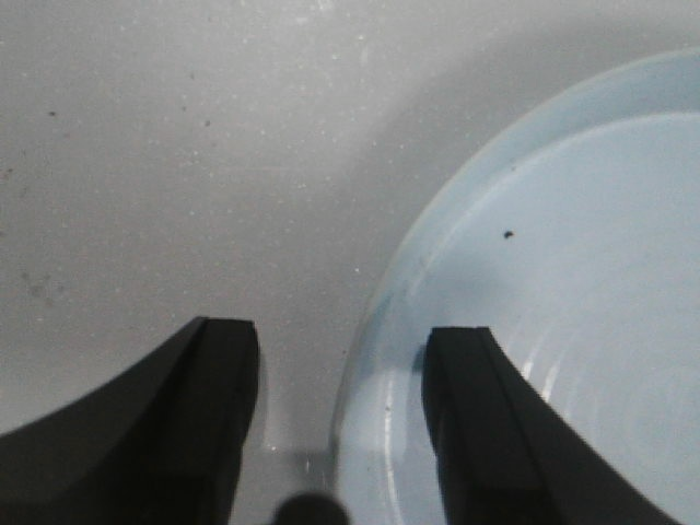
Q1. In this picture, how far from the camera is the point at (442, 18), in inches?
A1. ~5 inches

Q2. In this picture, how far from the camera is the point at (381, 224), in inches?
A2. ~5 inches

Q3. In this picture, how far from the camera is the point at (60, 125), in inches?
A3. ~5 inches

